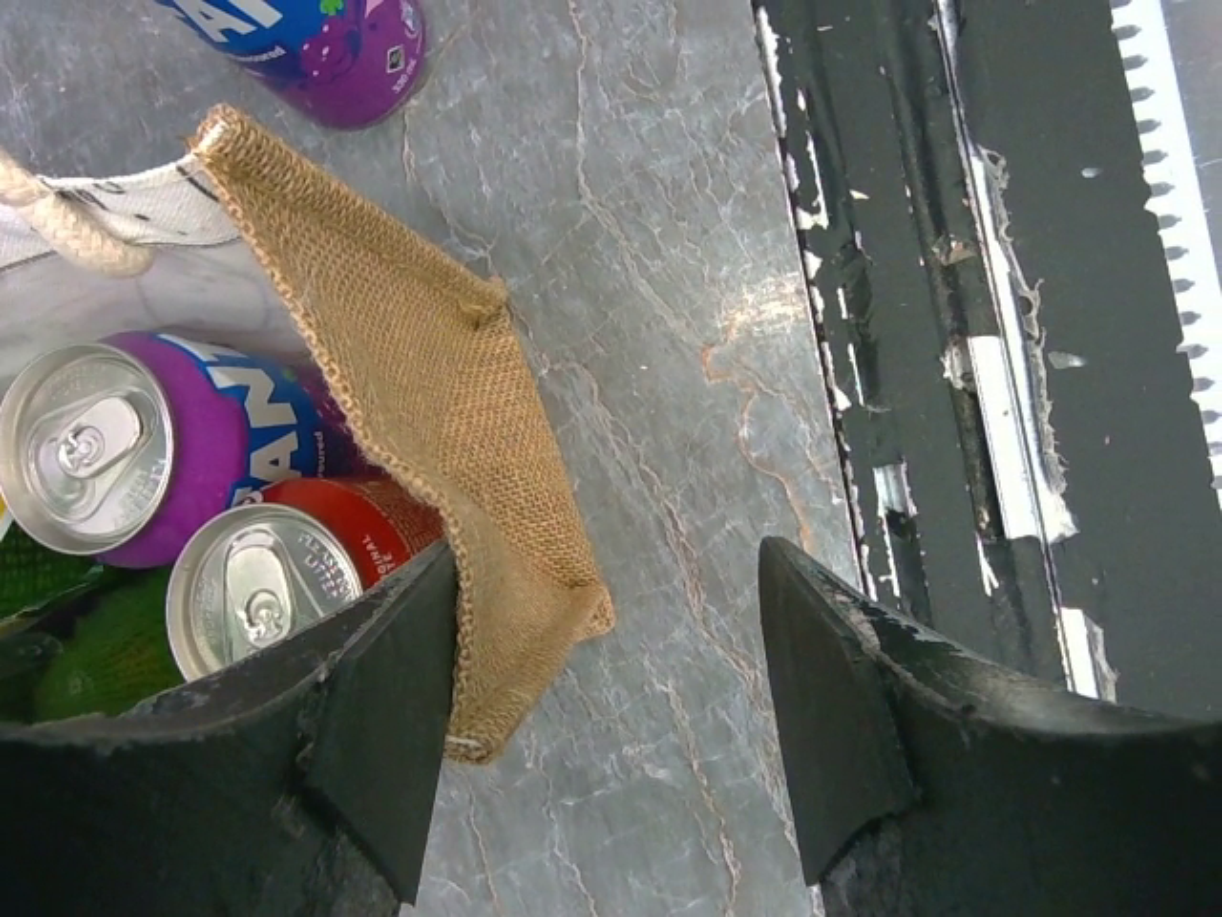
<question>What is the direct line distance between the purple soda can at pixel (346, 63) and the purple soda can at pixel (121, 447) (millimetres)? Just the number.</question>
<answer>157</answer>
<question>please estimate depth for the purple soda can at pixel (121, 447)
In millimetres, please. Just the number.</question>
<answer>185</answer>
